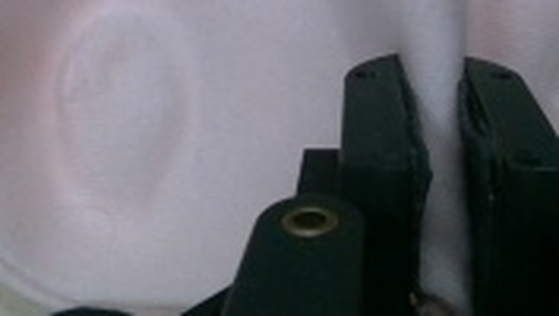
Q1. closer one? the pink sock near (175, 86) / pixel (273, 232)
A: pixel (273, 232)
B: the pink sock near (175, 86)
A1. A

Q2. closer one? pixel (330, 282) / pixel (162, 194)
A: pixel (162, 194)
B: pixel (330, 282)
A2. B

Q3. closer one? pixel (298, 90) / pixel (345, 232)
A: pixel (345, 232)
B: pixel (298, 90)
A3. A

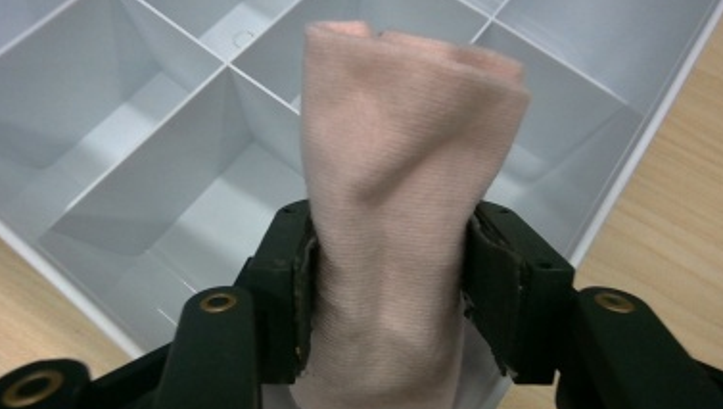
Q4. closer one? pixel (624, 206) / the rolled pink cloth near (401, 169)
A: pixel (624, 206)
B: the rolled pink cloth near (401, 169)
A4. B

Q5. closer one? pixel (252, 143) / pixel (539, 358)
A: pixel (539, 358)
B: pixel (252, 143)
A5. A

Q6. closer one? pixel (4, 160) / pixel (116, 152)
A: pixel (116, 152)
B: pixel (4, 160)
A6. B

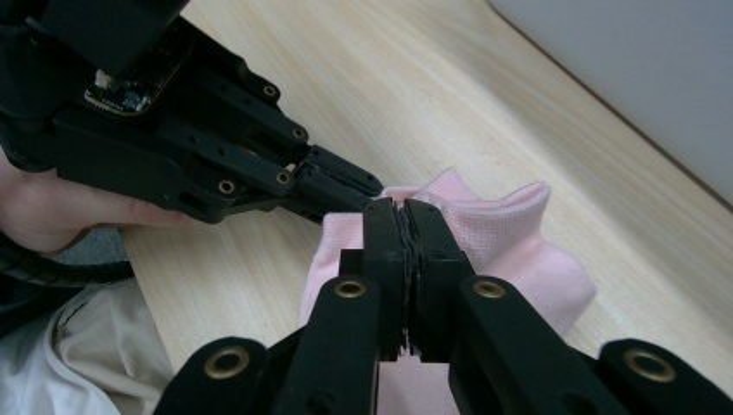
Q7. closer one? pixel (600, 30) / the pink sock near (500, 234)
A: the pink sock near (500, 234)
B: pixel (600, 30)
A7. A

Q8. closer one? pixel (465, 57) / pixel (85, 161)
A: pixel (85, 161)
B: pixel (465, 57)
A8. A

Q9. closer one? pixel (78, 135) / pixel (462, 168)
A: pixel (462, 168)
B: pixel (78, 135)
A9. B

